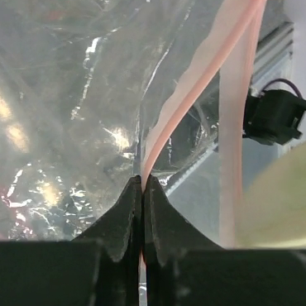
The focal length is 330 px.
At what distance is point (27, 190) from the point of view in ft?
1.165

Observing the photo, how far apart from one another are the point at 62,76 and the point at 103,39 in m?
0.066

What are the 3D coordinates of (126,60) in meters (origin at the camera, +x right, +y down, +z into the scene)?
(-0.032, -0.113, 0.389)

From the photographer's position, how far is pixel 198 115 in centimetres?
55.6

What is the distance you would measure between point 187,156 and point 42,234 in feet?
0.946

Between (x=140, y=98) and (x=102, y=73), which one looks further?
(x=140, y=98)

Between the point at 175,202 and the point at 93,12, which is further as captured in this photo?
the point at 175,202

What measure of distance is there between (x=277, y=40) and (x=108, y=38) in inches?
19.05

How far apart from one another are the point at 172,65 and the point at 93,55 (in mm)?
108

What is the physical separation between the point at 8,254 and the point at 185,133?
0.524 m

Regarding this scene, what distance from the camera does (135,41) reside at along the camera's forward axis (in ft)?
1.278

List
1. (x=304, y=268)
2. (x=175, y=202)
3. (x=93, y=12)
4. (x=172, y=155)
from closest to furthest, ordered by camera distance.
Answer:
(x=304, y=268) → (x=93, y=12) → (x=172, y=155) → (x=175, y=202)

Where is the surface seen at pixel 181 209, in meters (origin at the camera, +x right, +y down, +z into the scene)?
(0.055, 0.108, 0.630)

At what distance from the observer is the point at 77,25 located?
34.2cm

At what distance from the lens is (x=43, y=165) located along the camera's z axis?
35.7cm

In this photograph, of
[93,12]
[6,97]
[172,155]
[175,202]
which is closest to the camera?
[6,97]

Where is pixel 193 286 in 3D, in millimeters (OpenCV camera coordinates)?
(4, 13, 32)

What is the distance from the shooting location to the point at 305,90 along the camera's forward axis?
0.817m

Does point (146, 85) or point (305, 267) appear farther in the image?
point (146, 85)

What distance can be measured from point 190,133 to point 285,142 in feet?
0.502

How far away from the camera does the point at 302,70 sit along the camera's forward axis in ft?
2.596

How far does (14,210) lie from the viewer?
0.353m

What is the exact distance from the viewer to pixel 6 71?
0.985 feet
